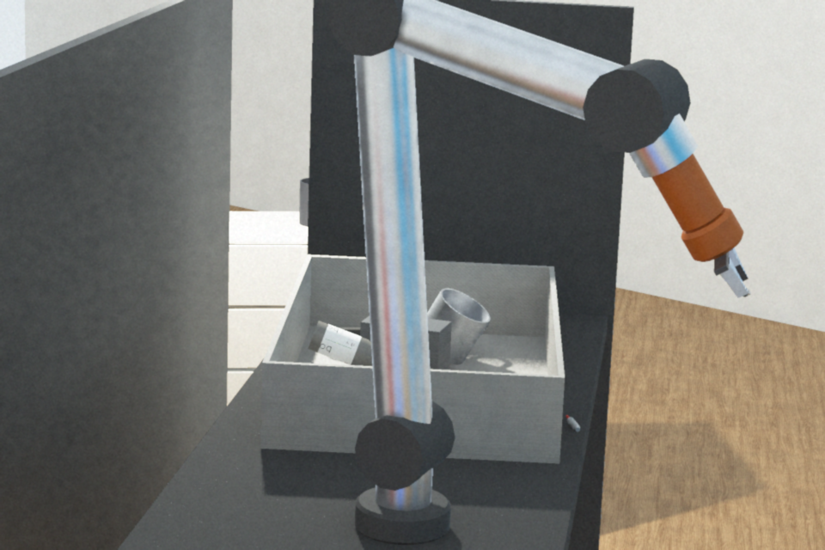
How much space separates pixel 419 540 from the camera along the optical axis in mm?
2310

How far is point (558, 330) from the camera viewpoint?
2792 millimetres

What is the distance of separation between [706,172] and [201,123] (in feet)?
10.724

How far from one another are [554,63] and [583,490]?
4.796ft

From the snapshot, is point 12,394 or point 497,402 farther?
point 497,402

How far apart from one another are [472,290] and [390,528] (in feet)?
2.986

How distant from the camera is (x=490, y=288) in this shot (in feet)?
10.370

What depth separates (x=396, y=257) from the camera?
2255 millimetres

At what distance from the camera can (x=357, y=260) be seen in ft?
10.367

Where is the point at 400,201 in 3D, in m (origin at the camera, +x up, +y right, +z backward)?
(0.084, -0.013, -2.243)

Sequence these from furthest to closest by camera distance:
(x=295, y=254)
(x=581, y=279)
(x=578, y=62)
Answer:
1. (x=295, y=254)
2. (x=581, y=279)
3. (x=578, y=62)

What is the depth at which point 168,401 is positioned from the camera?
3.072 metres

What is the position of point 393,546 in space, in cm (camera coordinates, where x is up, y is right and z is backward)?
(-32.0, -2.3, -230.6)

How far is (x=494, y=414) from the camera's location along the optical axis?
2.592m

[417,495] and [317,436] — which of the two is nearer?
[417,495]

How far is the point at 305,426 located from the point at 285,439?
1.28 inches

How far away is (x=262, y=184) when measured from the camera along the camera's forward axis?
7312mm
